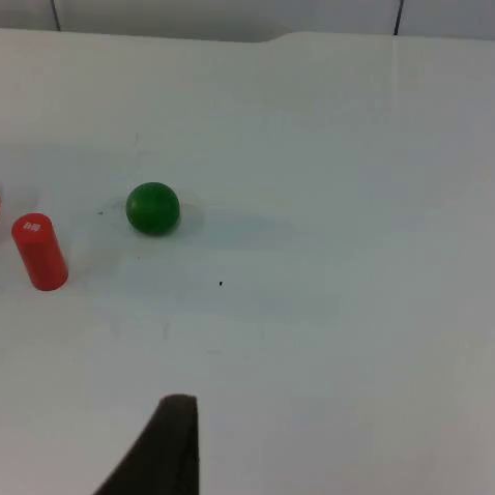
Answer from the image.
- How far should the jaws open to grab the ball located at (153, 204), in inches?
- 1.7 inches
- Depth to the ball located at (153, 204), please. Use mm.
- About 512 millimeters.
